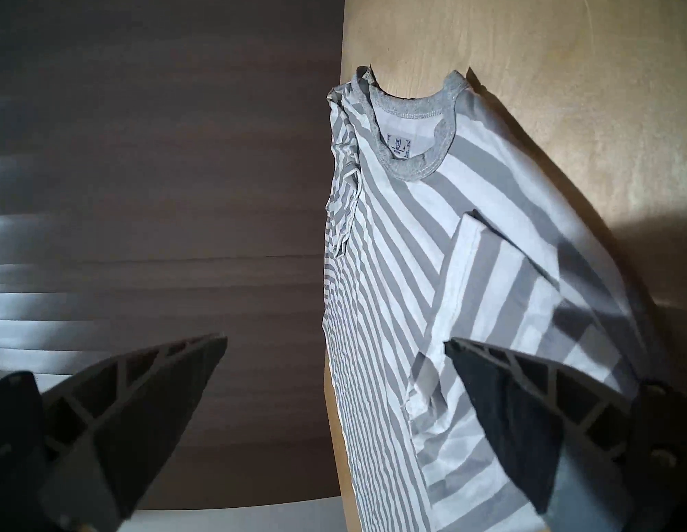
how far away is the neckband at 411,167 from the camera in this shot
around 9.5 inches

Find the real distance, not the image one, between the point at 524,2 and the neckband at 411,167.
around 5.1 inches

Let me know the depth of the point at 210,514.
around 56.2 inches

